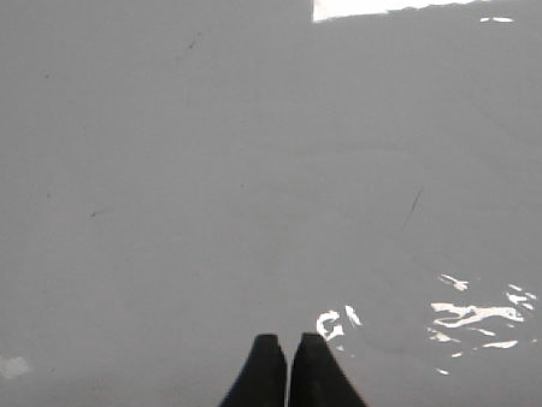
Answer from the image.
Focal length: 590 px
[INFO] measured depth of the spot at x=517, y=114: 22 cm.
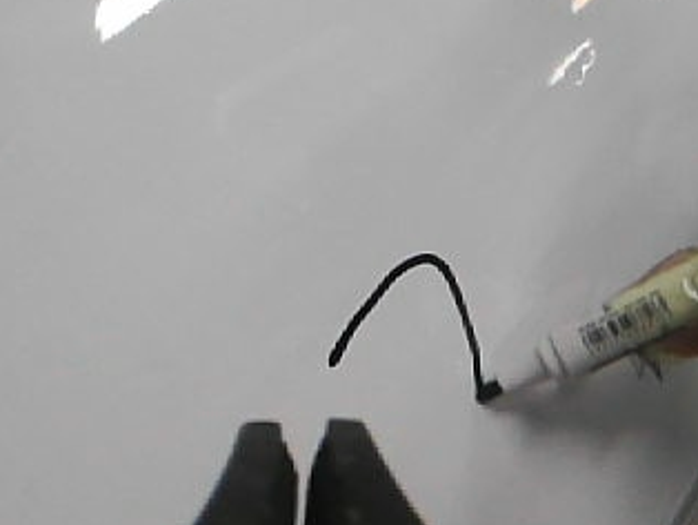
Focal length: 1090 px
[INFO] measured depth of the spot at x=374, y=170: 29 cm.
